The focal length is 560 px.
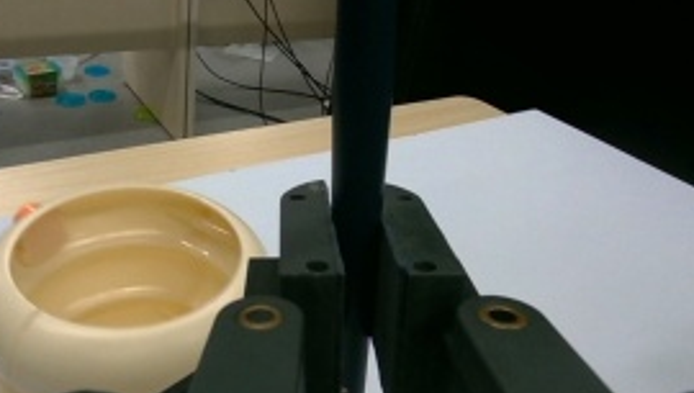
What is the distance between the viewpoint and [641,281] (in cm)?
40.9

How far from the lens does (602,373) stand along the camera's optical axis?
12.73 inches

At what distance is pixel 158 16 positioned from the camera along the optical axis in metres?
1.506

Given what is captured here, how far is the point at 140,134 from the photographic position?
178.2cm

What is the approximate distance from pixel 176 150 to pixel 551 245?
0.319 m

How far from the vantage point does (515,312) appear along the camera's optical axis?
73 millimetres

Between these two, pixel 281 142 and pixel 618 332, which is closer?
pixel 618 332

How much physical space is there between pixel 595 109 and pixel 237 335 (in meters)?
1.159

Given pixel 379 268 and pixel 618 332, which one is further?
pixel 618 332

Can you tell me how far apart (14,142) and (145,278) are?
1662 millimetres

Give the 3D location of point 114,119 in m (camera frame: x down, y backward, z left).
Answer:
(-0.263, -1.840, 0.794)

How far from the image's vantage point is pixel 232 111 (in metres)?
1.991

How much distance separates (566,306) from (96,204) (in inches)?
11.49

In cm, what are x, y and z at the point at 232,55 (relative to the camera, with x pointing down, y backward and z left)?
(-59.4, -230.8, 48.3)

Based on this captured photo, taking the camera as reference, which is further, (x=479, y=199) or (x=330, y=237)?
(x=479, y=199)

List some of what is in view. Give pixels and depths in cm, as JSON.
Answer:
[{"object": "upright brush", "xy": [361, 139], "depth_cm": 8.7}]

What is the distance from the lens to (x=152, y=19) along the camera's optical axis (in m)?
1.506

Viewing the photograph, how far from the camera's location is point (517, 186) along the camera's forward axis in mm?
499
